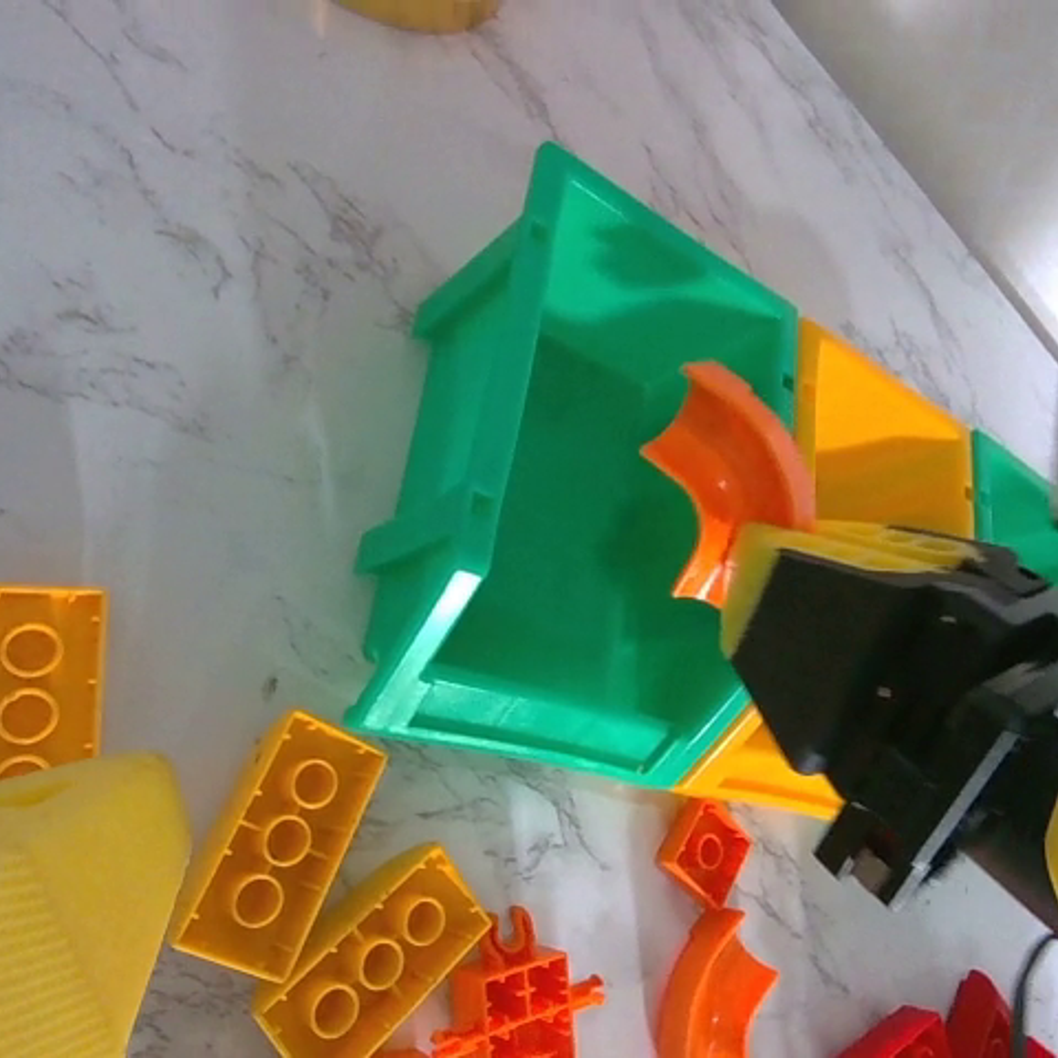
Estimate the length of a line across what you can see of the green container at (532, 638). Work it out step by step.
Real span ~ 18.3 cm
Opposite edges: (527, 757), (634, 199)
Span in pixels = sqrt((634 - 527)**2 + (757 - 199)**2) = 568 px
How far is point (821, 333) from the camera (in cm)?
33.4
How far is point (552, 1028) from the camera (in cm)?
26.5
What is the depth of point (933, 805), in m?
0.174
